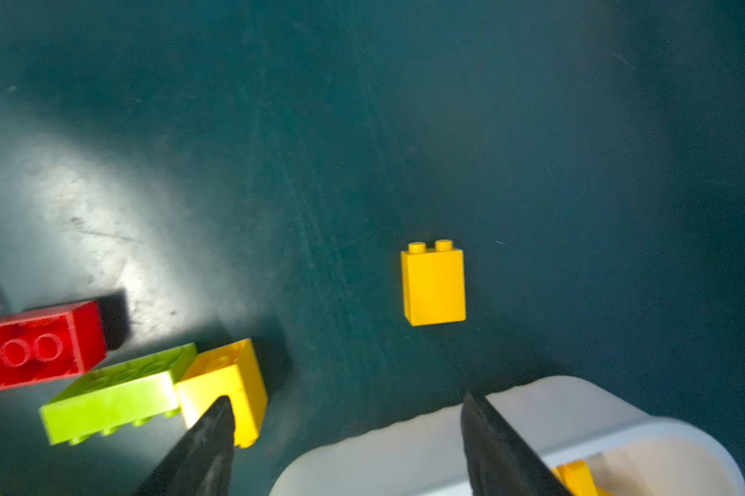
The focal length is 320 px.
**If the yellow brick near <432, 267> is going to bump into the lime green lego near <126, 392> by moving sideways, it has to move which way in the picture, left or right?**
left

**From the camera's view, which way should the yellow brick near <432, 267> be slid if it is meant to get closer to the lime green lego near <126, 392> sideways: left or right?**
left

**If a vertical line through the gripper splits the frame and I delete the piece lacking the red lego near <47, 344>, is it the left or right piece that gets deleted?**
right

**Pulling a blind down over this picture from the top, which disappears first: the red lego near <47, 344> or the yellow brick near <432, 267>?**
the yellow brick

